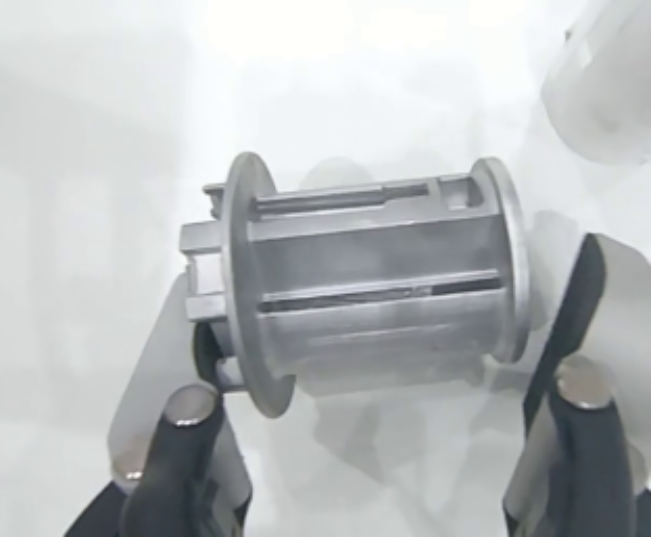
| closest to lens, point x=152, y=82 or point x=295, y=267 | point x=295, y=267 |
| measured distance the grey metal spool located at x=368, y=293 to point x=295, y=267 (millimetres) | 15 |
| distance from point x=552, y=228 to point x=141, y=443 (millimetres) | 101 |
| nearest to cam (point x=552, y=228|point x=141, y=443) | point x=141, y=443 |
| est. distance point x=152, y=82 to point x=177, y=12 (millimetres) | 20 |
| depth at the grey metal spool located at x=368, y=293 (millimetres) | 106 |
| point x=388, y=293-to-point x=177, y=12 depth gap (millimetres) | 36 |
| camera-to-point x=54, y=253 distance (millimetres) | 160 |
